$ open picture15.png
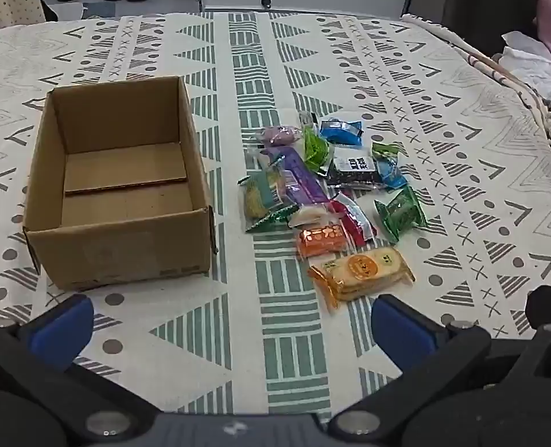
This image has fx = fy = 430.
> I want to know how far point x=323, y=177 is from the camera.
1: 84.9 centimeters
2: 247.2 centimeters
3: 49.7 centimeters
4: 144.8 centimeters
3
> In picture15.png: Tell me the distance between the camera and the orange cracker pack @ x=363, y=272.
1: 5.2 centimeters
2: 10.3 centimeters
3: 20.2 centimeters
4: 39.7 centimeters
4
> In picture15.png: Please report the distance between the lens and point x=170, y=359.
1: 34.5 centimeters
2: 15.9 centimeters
1
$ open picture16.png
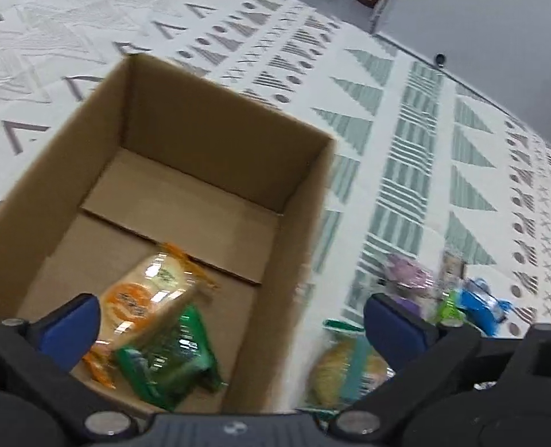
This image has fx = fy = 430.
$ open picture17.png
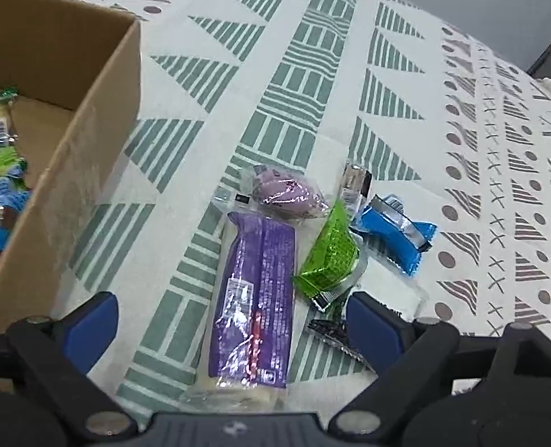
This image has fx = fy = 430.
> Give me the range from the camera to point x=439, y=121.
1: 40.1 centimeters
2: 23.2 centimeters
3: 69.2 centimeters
1
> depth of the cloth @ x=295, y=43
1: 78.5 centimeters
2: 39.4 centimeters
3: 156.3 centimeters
2
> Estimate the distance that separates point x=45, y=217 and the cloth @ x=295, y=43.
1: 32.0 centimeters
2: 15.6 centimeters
1
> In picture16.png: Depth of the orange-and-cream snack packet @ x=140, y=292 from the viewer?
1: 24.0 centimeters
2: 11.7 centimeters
1
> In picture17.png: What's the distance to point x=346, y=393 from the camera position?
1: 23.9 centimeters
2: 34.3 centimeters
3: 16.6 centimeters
1
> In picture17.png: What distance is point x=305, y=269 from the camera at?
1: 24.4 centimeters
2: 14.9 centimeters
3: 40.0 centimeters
1
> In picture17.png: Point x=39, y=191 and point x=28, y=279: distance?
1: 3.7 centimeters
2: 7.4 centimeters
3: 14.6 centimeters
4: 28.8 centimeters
1
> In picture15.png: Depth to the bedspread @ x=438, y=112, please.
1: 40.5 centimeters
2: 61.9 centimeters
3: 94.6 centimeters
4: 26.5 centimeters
2
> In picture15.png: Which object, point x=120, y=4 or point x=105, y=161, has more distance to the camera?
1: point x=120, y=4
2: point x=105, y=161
1
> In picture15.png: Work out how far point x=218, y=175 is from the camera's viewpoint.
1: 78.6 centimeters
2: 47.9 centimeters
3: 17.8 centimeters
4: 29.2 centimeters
2
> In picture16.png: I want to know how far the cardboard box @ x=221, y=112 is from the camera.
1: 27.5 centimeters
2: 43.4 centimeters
1
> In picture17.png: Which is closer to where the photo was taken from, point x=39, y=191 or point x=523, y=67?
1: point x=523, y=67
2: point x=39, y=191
2
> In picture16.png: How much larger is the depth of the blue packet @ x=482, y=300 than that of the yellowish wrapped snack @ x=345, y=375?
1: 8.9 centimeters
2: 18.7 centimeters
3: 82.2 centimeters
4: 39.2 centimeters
1
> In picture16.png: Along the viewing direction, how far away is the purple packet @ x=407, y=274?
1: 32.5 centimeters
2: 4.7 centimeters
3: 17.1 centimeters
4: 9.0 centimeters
1
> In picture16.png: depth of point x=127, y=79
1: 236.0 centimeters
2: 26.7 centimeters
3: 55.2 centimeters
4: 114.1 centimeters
2
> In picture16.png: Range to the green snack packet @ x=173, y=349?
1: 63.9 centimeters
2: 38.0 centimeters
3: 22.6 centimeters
3
